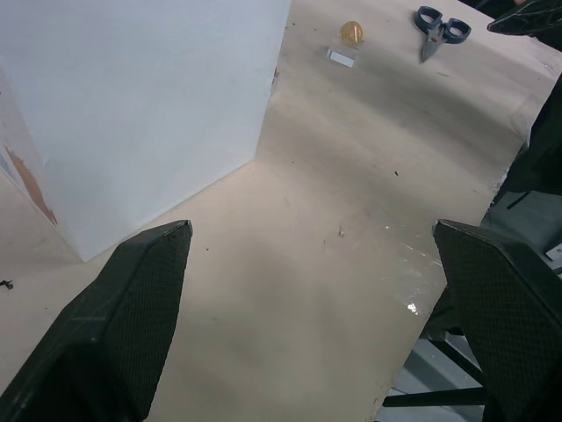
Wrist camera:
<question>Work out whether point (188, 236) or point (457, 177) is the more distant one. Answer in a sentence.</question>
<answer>Comparing point (457, 177) and point (188, 236), the more distant object is point (457, 177).</answer>
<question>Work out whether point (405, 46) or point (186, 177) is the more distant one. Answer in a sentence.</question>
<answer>Comparing point (186, 177) and point (405, 46), the more distant object is point (405, 46).</answer>
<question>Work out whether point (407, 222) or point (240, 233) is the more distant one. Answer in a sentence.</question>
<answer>Comparing point (240, 233) and point (407, 222), the more distant object is point (407, 222).</answer>
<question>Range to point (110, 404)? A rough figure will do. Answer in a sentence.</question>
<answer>The depth of point (110, 404) is 61mm.</answer>
